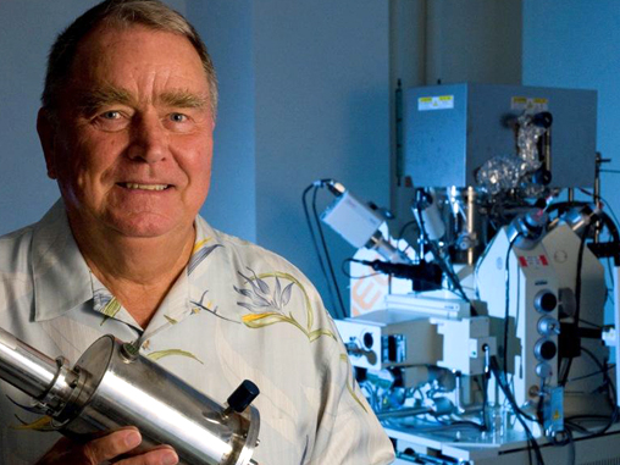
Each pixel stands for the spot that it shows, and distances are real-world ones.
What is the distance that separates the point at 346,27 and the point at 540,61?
952mm

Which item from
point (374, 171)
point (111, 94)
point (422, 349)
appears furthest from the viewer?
point (374, 171)

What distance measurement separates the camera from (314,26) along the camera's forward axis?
10.9 feet

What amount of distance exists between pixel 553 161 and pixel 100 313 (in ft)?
6.85

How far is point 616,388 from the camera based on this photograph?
2717 mm

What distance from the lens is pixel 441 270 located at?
286 centimetres

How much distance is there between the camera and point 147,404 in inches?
39.5

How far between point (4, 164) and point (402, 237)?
1414mm

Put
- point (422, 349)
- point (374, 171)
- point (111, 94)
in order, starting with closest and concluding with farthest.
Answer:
point (111, 94) → point (422, 349) → point (374, 171)

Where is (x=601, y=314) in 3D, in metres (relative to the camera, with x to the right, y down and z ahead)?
(0.84, 0.24, 2.93)

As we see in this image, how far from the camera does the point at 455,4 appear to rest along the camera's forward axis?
147 inches

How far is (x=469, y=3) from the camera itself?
12.4ft

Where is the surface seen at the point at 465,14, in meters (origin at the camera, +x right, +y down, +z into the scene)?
(0.58, -0.82, 3.76)

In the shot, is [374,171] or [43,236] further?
[374,171]

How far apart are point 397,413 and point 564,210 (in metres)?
0.77

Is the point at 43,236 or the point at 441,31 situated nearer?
the point at 43,236

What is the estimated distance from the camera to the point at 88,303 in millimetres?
1215

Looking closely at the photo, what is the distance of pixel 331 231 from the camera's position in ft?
11.1

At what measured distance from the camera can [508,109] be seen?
3.00 metres

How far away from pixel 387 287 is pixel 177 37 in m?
1.91

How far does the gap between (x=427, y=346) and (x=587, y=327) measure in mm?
484

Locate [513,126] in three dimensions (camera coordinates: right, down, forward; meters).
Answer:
(0.60, -0.32, 2.99)

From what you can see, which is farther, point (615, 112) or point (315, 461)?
point (615, 112)
